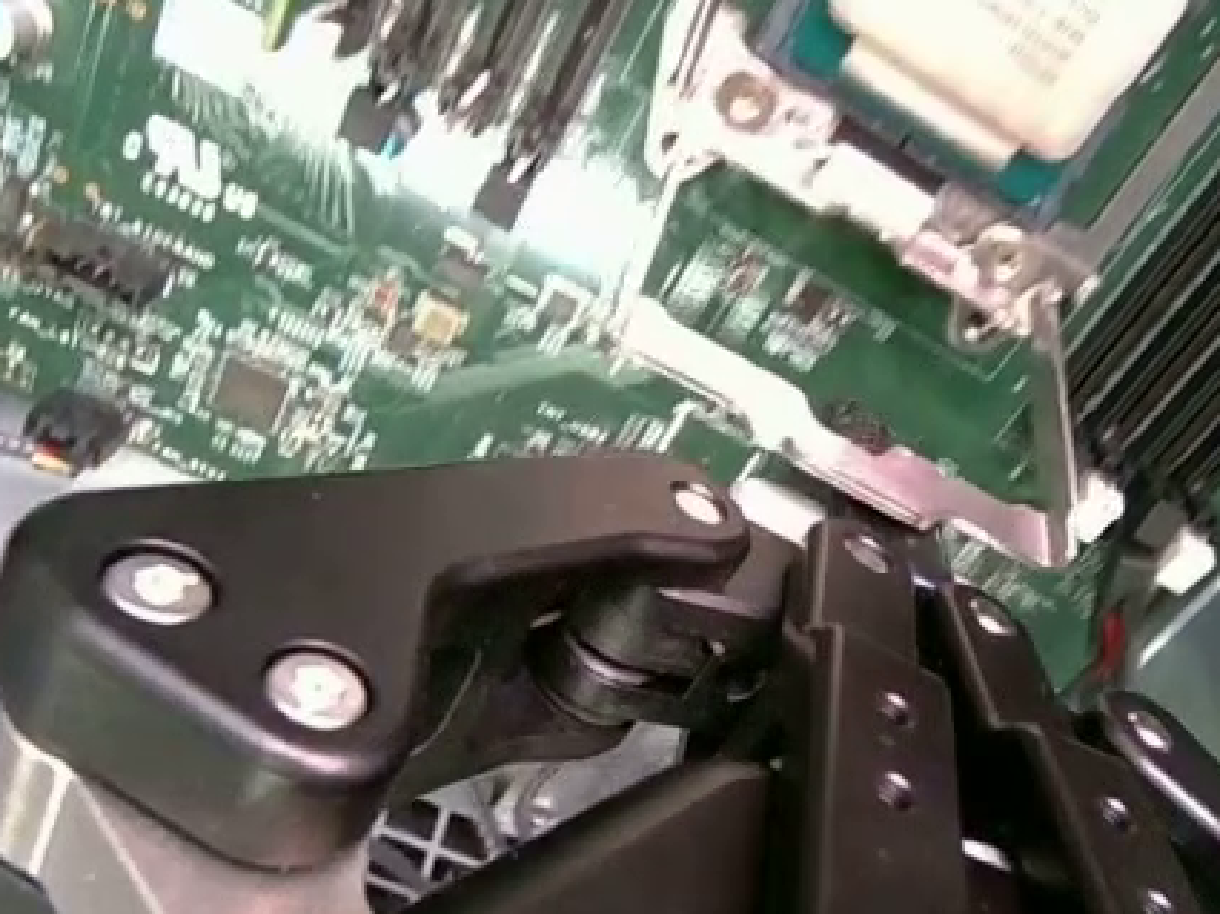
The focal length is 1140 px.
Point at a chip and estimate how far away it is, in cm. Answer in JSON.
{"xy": [253, 393], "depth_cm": 19.5}
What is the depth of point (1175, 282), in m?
0.180
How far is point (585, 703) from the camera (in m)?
0.111
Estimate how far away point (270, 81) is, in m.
0.166
